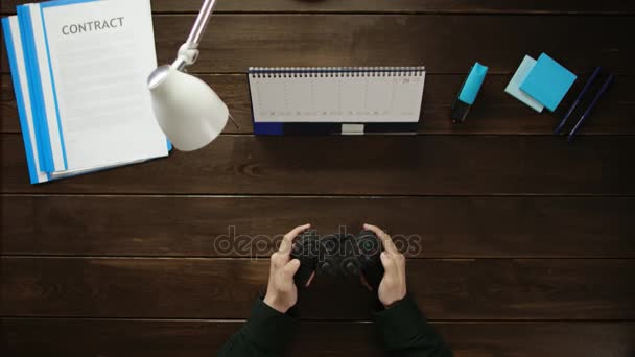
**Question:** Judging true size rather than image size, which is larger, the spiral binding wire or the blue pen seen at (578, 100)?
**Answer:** The spiral binding wire, by longest dimension.

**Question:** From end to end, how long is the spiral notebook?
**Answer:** Roughly 29.8 cm at its longest.

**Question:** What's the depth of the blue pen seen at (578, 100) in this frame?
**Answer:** Somewhere near 93.1 cm.

